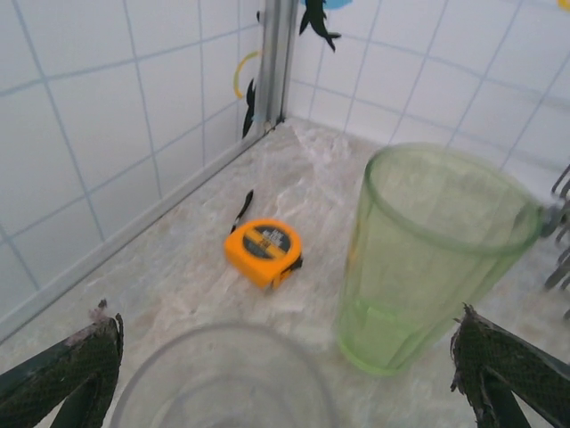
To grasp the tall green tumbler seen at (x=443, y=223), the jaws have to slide right.
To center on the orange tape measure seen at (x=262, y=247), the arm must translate left.
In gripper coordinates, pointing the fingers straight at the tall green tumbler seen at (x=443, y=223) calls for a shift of 9.2 cm right and 2.5 cm down.
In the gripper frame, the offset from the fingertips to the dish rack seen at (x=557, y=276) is 24.4 cm right, 11.9 cm down and 18.2 cm forward.
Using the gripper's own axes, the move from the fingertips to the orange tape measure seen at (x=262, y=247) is 2.0 cm left, 8.4 cm down and 17.6 cm forward.
